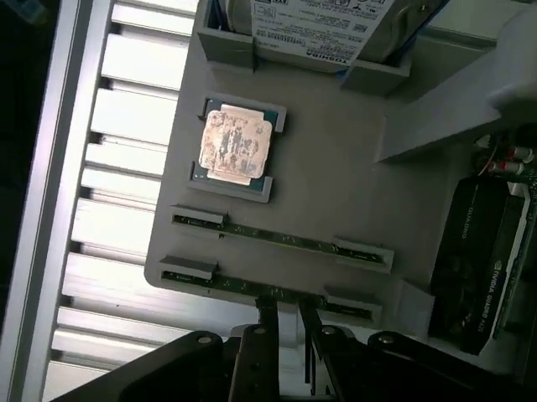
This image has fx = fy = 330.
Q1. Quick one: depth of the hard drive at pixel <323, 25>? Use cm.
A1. About 16.5 centimetres.

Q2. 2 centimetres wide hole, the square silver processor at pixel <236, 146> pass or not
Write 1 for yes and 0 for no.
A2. 0

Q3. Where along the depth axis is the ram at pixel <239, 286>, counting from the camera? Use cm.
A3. About 21.8 centimetres.

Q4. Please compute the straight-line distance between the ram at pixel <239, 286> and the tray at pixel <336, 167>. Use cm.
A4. About 10.3 centimetres.

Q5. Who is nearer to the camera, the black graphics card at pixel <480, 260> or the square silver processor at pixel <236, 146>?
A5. The black graphics card.

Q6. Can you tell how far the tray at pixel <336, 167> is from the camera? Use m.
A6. About 0.227 metres.

